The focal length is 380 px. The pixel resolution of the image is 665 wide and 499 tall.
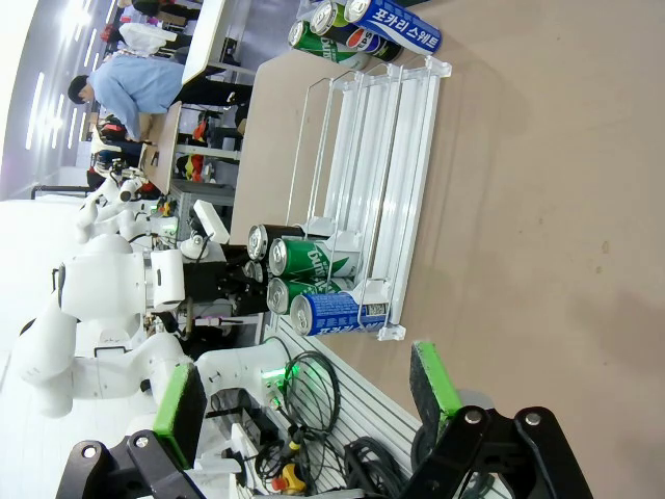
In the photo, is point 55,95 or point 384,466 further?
point 55,95

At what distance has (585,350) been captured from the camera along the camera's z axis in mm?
304

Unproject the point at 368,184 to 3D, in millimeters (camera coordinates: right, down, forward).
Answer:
(55, -113, 572)

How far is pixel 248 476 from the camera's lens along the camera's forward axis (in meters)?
1.15

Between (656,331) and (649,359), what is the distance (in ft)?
0.09

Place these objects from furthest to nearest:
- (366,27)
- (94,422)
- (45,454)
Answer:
1. (94,422)
2. (45,454)
3. (366,27)

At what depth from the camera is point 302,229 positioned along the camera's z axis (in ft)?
1.97

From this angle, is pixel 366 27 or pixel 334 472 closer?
pixel 366 27

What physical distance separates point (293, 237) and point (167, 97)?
6.991ft

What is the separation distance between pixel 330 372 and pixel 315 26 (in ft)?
2.46

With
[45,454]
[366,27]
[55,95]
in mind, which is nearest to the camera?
[366,27]

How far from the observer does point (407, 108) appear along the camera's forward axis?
19.89 inches

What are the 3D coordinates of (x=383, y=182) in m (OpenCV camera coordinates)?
(0.075, -0.111, 0.545)

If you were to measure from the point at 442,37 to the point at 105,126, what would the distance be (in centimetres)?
409.8

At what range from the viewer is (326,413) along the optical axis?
90.8cm

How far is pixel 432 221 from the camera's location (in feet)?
1.56

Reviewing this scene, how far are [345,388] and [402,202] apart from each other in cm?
52.4

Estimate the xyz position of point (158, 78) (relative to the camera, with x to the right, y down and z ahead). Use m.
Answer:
(-1.114, -1.146, 2.049)

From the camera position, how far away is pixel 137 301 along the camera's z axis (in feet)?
1.50

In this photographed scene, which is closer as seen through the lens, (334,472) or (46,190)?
(334,472)

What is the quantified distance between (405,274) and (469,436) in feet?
1.38

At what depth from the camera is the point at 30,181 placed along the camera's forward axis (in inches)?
157.01

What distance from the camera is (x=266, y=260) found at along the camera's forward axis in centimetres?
57.1
